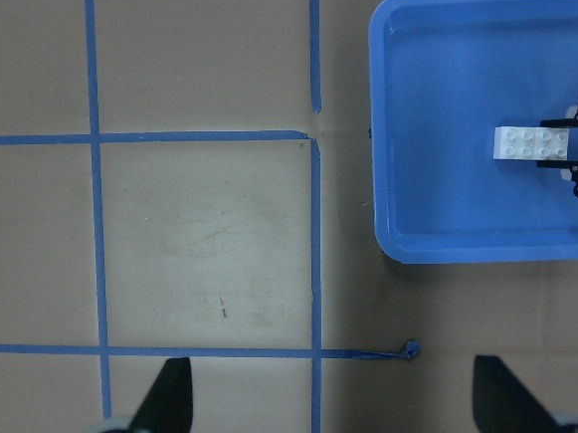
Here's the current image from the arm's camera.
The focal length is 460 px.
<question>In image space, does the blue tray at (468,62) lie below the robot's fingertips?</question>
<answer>Nope.</answer>
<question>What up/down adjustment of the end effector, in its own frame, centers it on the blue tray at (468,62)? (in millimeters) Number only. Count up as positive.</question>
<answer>158</answer>
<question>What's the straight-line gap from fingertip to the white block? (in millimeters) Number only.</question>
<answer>376</answer>
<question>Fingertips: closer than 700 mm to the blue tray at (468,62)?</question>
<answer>Yep.</answer>
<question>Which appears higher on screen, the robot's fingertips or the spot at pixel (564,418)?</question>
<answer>The robot's fingertips.</answer>
